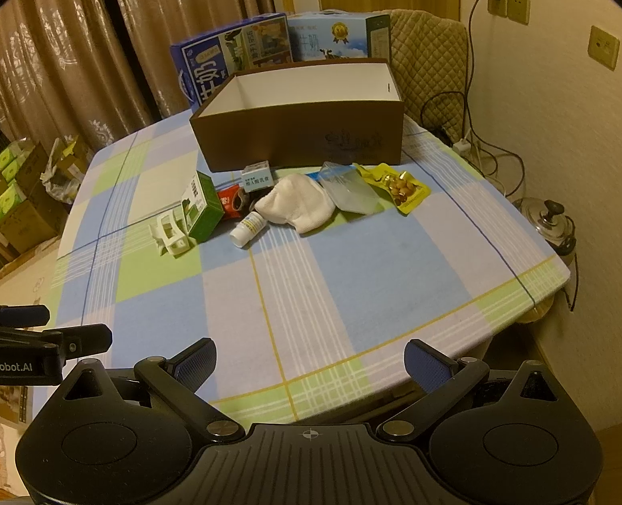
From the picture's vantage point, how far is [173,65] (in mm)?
1310

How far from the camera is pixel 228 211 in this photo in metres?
0.425

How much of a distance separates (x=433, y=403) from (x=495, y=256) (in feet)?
1.110

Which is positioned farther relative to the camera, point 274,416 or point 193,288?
point 193,288

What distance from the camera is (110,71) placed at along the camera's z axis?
1138 mm

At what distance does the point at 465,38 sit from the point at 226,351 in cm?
113.7

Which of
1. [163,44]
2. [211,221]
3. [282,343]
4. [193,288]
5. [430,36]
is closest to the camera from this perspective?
[282,343]

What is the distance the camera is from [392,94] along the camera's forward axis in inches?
19.49

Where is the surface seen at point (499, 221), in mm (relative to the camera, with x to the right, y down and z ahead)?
(268, -49, 367)

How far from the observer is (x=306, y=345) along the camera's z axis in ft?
0.974

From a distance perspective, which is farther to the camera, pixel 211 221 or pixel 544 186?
pixel 544 186

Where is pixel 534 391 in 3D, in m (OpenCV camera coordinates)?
(0.066, 0.039, 0.062)

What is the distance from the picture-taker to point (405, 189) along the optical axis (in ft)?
1.331

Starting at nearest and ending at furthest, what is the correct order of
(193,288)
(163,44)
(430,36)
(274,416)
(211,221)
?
1. (274,416)
2. (193,288)
3. (211,221)
4. (430,36)
5. (163,44)

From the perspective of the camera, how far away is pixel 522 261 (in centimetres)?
31.9

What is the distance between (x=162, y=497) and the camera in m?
0.032

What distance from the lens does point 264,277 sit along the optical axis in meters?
0.360

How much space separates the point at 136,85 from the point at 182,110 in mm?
334

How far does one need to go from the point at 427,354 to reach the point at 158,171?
2.093 ft

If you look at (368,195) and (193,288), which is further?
(368,195)

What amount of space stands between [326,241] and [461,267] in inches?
6.82

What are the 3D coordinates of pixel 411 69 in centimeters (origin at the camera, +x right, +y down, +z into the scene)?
(32.1, -59.2, 79.7)

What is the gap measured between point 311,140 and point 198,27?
4.576 ft
